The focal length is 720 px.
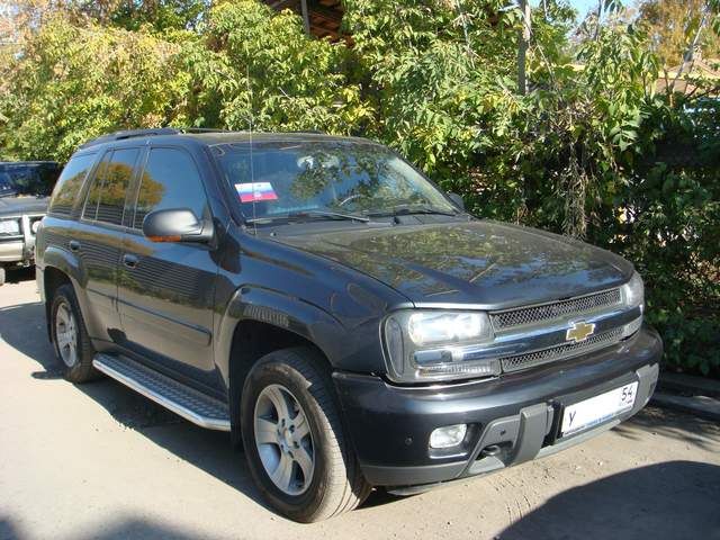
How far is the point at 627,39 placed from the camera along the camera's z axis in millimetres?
5387

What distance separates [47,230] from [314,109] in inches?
145

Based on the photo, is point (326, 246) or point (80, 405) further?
point (80, 405)

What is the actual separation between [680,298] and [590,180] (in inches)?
43.4

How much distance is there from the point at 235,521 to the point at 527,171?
150 inches

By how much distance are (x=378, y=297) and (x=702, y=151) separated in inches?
131

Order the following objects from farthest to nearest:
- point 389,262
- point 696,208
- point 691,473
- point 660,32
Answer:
1. point 660,32
2. point 696,208
3. point 691,473
4. point 389,262

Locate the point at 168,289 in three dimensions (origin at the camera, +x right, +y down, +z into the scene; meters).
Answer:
(-1.08, 0.11, 4.08)

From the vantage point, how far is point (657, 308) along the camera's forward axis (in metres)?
5.22

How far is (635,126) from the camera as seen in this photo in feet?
17.4

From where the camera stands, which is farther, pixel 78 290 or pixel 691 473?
pixel 78 290

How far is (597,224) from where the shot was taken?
5.57 m

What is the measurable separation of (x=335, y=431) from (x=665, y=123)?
372cm

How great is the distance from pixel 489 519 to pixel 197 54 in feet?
25.9

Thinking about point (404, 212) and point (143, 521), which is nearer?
point (143, 521)

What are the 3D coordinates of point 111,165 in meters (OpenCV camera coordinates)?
(-1.76, -0.74, 5.13)

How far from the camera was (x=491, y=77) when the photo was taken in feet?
22.8

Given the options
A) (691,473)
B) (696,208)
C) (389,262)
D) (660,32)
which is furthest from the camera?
(660,32)

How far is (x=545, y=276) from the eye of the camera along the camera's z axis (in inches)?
129

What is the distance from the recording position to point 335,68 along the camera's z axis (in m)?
9.64

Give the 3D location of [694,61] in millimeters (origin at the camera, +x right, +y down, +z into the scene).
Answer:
(3303, -2059, 7145)

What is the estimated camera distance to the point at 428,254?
11.1 feet

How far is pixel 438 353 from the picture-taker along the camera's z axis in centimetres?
287
